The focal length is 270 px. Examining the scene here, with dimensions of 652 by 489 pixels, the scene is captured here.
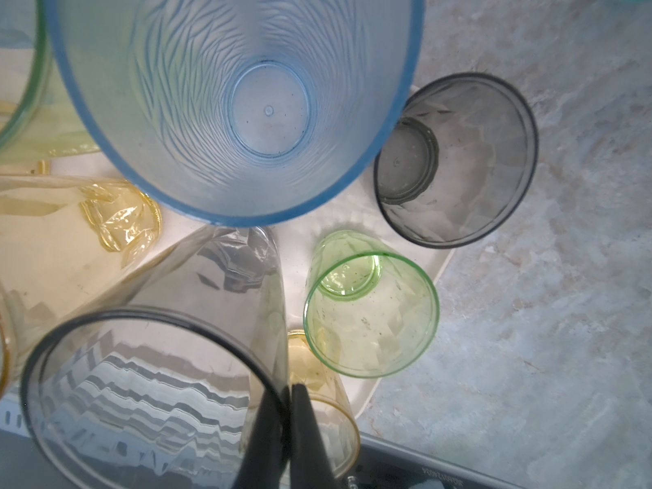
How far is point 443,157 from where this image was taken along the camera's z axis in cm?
20.7

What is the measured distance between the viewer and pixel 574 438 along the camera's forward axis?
31.7 cm

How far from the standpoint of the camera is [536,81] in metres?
0.212

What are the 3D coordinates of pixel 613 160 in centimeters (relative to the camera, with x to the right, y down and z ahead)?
(20.9, -5.8, 23.6)

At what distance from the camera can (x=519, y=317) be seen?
0.879 ft

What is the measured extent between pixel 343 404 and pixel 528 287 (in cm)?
18.9

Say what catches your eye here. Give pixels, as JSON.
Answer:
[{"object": "tall smoky grey glass", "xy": [151, 381]}, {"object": "tall blue glass", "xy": [235, 105]}, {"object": "short green glass", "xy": [371, 313]}, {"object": "short grey glass", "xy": [459, 160]}]

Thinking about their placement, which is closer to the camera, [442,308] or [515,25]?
[515,25]

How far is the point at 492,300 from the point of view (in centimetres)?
26.0

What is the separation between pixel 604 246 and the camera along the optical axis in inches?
10.08

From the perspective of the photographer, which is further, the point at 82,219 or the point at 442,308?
the point at 442,308

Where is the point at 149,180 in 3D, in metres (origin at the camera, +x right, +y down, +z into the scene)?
(-0.048, -0.016, 0.069)

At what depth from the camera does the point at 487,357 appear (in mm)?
277

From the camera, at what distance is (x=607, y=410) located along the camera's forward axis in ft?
1.013

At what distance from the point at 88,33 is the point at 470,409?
367 millimetres

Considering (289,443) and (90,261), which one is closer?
(289,443)

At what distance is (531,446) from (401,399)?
0.149m
